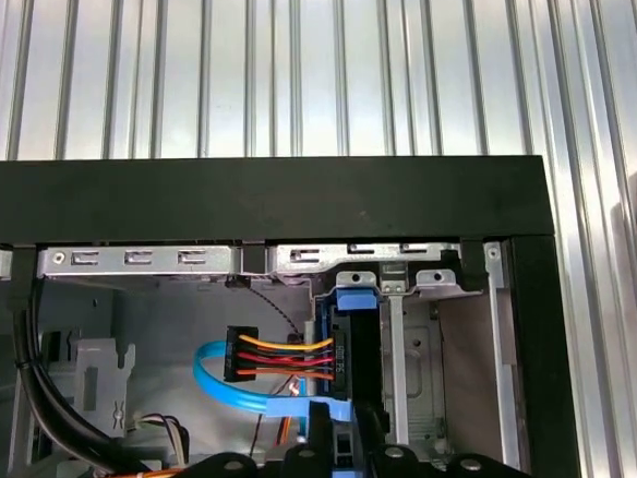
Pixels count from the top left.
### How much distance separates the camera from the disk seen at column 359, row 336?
approximately 18.8 centimetres

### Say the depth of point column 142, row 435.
approximately 31.8 centimetres

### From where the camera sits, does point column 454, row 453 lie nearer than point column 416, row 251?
no

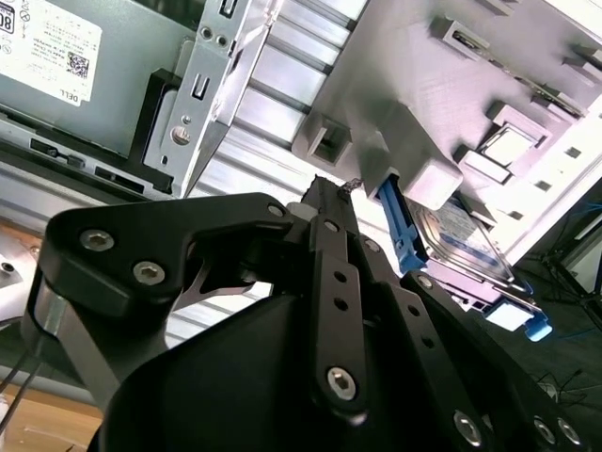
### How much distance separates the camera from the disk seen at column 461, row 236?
approximately 29.0 centimetres

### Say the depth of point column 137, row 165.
approximately 19.7 centimetres

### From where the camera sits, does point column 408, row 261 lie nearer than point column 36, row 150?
no

